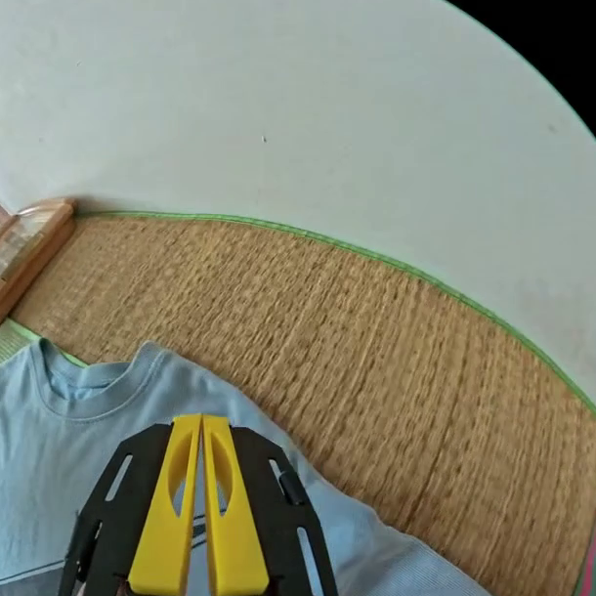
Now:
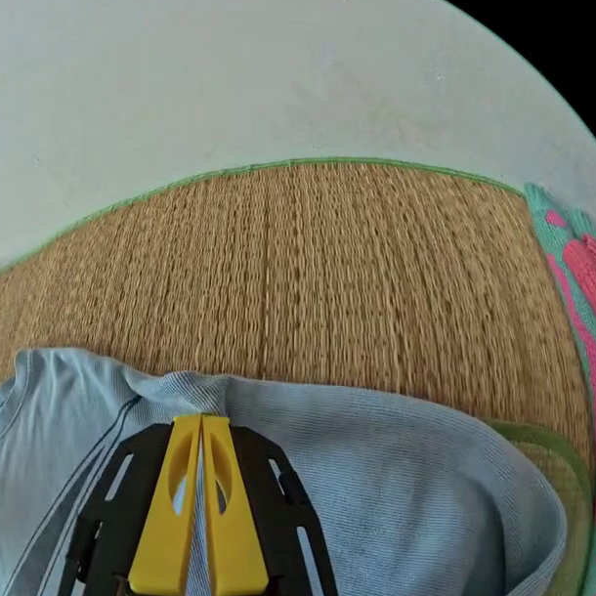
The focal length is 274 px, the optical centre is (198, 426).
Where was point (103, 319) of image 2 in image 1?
[274, 370]
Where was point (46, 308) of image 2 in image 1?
[192, 301]
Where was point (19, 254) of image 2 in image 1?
[160, 208]
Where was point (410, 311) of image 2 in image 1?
[510, 520]
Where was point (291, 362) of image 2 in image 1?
[429, 525]
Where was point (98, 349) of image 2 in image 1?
[258, 402]
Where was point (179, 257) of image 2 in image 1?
[378, 358]
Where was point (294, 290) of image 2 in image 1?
[456, 463]
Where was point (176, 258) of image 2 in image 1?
[374, 357]
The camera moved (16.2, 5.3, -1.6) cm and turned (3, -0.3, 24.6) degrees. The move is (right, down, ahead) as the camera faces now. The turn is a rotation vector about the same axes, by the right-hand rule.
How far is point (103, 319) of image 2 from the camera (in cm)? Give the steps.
Match in image 1: (274, 370)
Lens distortion: too large to triangulate
Depth ~ 29.3 cm
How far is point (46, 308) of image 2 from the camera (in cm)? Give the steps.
Match in image 1: (192, 301)
Lens distortion: too large to triangulate
Depth ~ 35.5 cm
